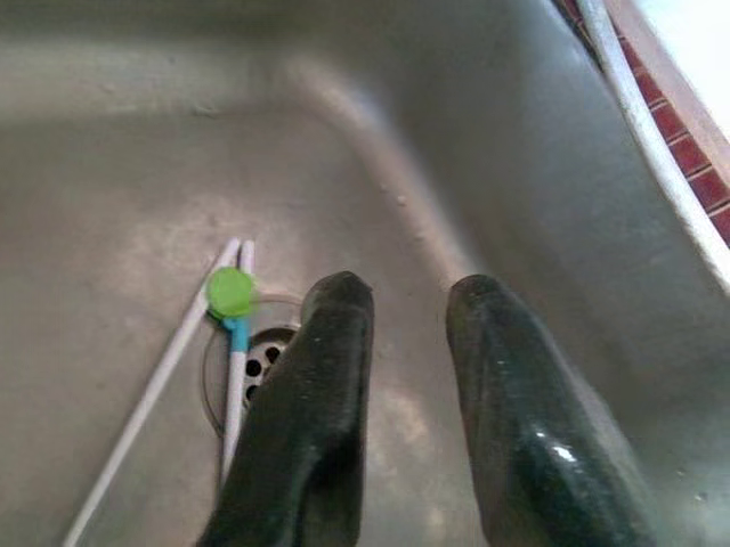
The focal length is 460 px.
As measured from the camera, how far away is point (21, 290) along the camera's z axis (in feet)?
0.65

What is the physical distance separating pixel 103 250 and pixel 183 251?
0.04 m

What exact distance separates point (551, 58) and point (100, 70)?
22.9 cm

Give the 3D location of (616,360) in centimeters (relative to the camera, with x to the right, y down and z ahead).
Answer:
(13.8, 5.3, 24.9)

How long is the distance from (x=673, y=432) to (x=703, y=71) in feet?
0.68

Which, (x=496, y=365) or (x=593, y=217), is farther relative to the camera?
(x=593, y=217)

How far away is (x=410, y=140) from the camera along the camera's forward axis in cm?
29.9

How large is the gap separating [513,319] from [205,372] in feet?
0.63

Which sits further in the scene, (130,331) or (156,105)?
(156,105)

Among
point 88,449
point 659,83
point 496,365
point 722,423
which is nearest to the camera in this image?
point 496,365

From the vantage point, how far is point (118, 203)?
0.23 metres

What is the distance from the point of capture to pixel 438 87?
0.27m

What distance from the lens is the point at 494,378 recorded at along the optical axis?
0.07 meters

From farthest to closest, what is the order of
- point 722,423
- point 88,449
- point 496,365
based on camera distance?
point 722,423, point 88,449, point 496,365

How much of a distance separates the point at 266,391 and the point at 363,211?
25.0 centimetres

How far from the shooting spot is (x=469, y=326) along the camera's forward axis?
7.9 cm

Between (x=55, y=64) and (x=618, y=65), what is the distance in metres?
0.27

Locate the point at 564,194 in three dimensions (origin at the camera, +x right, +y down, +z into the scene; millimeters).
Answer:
(105, -38, 242)

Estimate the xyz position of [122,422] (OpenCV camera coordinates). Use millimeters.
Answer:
(-109, 70, 201)

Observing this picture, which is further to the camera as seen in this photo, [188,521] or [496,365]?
[188,521]

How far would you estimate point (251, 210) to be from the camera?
0.26m

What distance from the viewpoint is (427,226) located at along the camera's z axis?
30.8 cm

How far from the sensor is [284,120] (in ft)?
0.97
